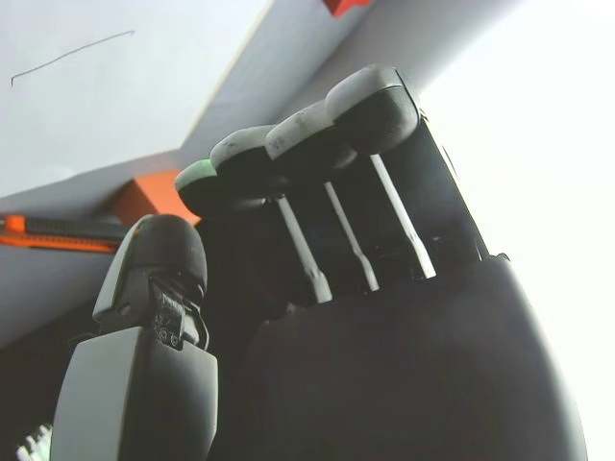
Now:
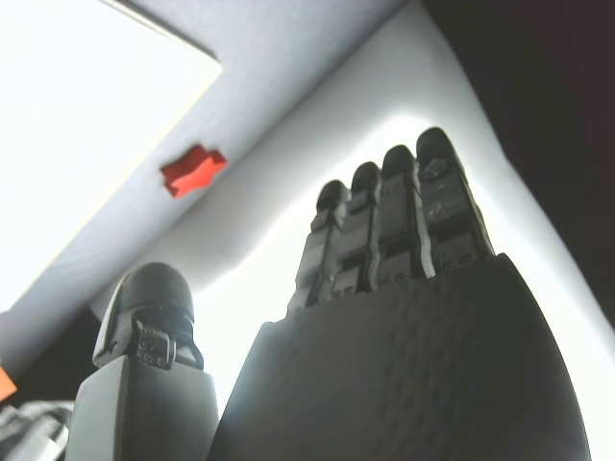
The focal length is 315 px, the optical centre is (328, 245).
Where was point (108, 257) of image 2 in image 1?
[256, 107]
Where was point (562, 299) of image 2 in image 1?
out of view
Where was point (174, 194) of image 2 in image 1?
[333, 12]
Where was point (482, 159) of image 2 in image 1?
out of view
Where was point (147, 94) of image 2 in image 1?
out of view
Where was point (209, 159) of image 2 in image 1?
out of view
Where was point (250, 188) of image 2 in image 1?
[408, 15]
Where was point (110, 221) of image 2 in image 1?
[267, 47]
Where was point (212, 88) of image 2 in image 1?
out of view
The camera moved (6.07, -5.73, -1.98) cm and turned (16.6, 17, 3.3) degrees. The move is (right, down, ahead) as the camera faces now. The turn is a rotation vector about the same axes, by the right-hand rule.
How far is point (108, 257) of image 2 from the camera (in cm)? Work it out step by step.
Same point in image 1: (256, 107)
Lens distortion: small
Corrected for the turn = (256, 107) rotated by (-16.6, -17, -3.3) degrees = (152, 204)
Shift in y = 204 - 257 = -53 px
Pixels from centre = 204 - 245 = -41 px
Depth = (focal length · move down - pixels from centre · move ahead) / shift = (315 · (-5.73) - (-41) · (-1.98)) / (-53) = (-1804.95 - 81.18) / (-53) = -1886.13 / (-53) = 35.6 cm
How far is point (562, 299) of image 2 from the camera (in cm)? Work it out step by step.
Same point in image 1: out of view, so can't triangulate
Depth ≈ 35.6 cm
